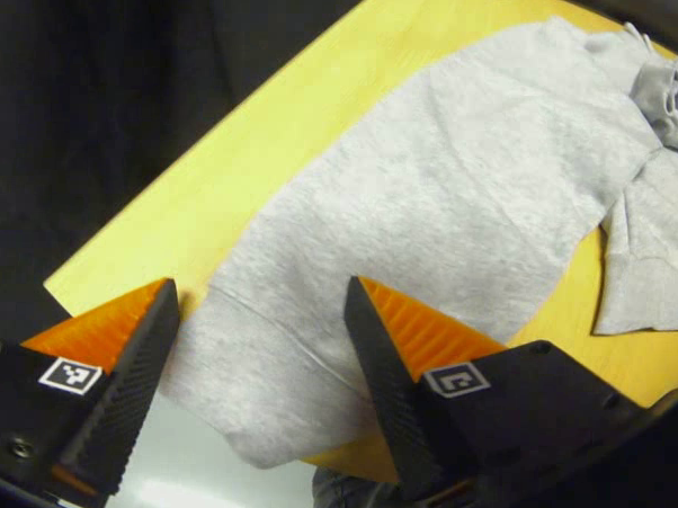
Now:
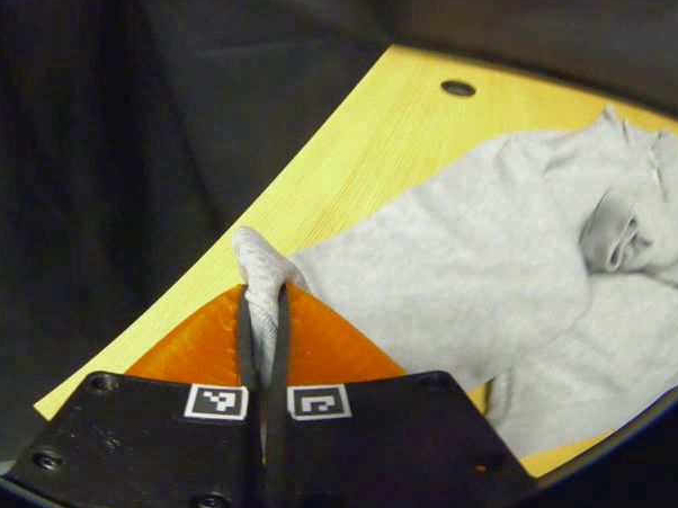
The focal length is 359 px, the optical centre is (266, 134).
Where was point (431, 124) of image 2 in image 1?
[470, 11]
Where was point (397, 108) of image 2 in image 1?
[432, 1]
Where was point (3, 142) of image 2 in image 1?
[44, 1]
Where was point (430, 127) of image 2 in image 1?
[469, 13]
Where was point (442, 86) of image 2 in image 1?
out of view
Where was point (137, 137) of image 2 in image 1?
[169, 28]
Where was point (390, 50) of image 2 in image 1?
out of view
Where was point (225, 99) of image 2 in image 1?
out of view
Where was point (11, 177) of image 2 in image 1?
[46, 39]
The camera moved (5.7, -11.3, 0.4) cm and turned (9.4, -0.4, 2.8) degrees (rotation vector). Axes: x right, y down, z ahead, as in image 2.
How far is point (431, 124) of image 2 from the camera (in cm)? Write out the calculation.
In image 1: (470, 11)
Lens distortion: too large to triangulate
Depth ≈ 39.1 cm
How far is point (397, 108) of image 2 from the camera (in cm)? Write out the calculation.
In image 1: (432, 1)
Lens distortion: too large to triangulate
Depth ≈ 42.8 cm
